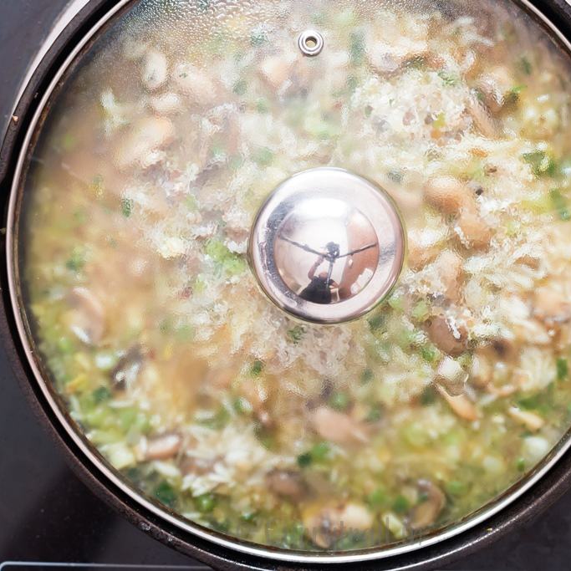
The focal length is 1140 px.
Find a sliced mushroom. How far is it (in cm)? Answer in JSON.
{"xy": [334, 522], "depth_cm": 46.2}
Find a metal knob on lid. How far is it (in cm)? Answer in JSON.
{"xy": [326, 246], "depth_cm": 43.7}
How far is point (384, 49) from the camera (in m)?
0.446
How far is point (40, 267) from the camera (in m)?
0.454
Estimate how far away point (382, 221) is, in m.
0.445
